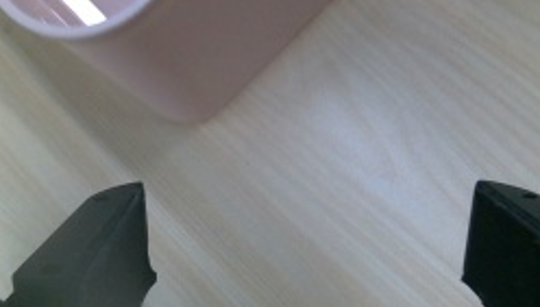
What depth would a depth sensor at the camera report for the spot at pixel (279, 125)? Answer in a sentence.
I'd estimate 9.5 in.

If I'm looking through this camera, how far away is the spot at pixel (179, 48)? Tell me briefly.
Somewhere near 5.9 in.

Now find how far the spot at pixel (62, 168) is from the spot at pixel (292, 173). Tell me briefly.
Somewhere around 4.8 in.

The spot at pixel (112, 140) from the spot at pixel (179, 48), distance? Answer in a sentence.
That's roughly 4.5 in.

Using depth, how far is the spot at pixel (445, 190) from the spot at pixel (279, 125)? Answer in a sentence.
They're about 3.4 in apart.

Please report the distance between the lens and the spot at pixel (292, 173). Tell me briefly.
9.3 in or so.

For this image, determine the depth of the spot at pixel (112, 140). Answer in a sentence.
I'd say 9.7 in.

